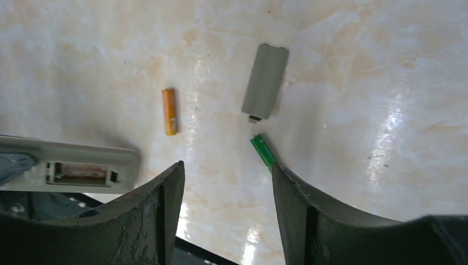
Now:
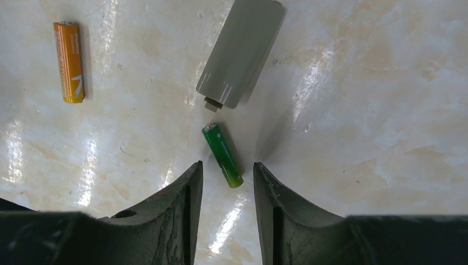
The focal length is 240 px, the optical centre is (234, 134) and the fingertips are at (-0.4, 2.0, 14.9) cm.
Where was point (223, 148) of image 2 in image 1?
[266, 150]
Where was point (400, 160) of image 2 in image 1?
[418, 139]
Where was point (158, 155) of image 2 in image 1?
[224, 166]
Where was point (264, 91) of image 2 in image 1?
[287, 104]
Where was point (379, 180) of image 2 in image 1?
[406, 161]
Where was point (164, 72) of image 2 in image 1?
[221, 106]
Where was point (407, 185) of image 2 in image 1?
[437, 162]
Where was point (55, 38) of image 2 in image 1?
[162, 99]
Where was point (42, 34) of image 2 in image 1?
[155, 99]
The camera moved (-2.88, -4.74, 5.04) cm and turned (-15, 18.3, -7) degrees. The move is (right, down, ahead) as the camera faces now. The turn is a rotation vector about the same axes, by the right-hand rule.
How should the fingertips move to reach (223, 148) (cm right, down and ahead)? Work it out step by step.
Match in image 1: (266, 150)
Lens distortion: small
Without the rotation = (266, 150) rotated by (15, -18.3, 7) degrees = (190, 85)
Parallax in y = 85 - 148 = -63 px
Pixels from centre = 85 - 134 = -49 px
Depth = (focal length * move down - pixels from centre * move ahead) / parallax = (240 * (-4.74) - (-49) * 5.04) / (-63) = (-1137.6 - (-246.96)) / (-63) = -890.64 / (-63) = 14.1 cm
Right of the camera = (x - centre x) * depth / focal length = (223 - 234) * 14.1 / 240 = -0.6 cm
Down from the camera = (y - centre y) * depth / focal length = (148 - 134) * 14.1 / 240 = 0.8 cm
From the fingertips = (right, down, depth) - fingertips = (-0.6, 0.8, 14.1) - (-0.4, 2.0, 14.9) = (-0.2, -1.2, -0.8) cm
Is that point where the fingertips would close? maybe
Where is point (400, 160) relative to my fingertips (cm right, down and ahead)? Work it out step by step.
Match in image 1: (418, 139)
Lens distortion: small
Without the rotation = (418, 139) rotated by (15, -18.3, 7) degrees = (321, 94)
Parallax in x = 321 - 400 = -79 px
Pixels from centre = 321 - 234 = 87 px
Depth = (focal length * move right - pixels from centre * move ahead) / parallax = (240 * (-2.88) - 87 * 5.04) / (-79) = (-691.2 - 438.48) / (-79) = -1129.68 / (-79) = 14.3 cm
Right of the camera ~ 10.1 cm
Down from the camera ~ 1.6 cm
From the fingertips = (right, down, depth) - fingertips = (10.1, 1.6, 14.3) - (-0.4, 2.0, 14.9) = (10.5, -0.4, -0.6) cm
Is that point where the fingertips would close? no
